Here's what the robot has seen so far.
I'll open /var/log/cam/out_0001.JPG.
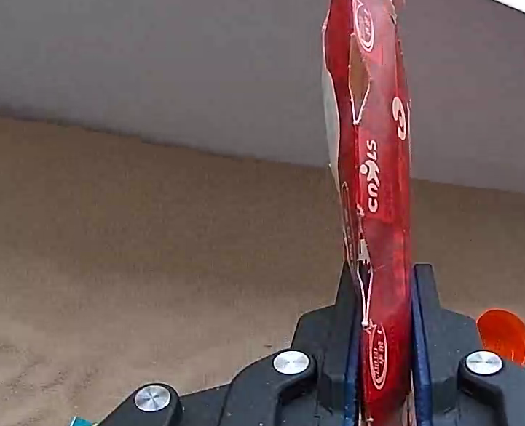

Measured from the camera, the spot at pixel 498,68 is 247 millimeters away.
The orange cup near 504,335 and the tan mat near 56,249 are 280 millimeters apart.
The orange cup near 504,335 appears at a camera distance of 249 millimeters.
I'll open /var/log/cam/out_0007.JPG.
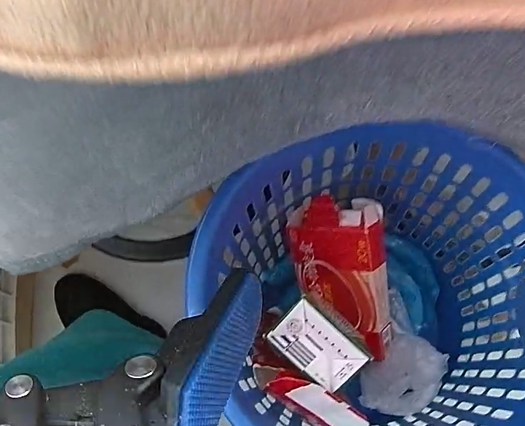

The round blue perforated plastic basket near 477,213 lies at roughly 309 millimeters from the camera.
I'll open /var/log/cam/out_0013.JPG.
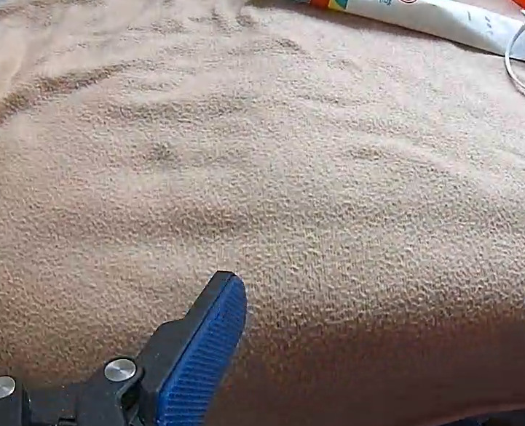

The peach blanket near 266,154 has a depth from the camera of 182 millimeters.
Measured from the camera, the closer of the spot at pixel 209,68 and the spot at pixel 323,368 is the spot at pixel 323,368.
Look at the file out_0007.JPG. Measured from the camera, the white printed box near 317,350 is 297 millimeters away.
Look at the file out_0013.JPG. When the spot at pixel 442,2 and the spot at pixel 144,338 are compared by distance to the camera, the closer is the spot at pixel 144,338.
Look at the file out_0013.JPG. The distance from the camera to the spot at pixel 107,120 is 194 millimeters.
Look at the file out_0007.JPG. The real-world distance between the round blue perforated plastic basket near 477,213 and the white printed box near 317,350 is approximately 156 millimeters.
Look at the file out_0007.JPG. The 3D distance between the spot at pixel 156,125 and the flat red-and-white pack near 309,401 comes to 212 millimeters.
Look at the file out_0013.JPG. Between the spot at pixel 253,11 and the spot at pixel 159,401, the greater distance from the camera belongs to the spot at pixel 253,11.
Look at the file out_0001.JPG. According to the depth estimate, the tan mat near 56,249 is 249 millimeters from the camera.
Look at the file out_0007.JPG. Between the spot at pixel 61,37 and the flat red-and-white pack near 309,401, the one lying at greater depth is the flat red-and-white pack near 309,401.
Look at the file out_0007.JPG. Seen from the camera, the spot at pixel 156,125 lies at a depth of 158 millimeters.
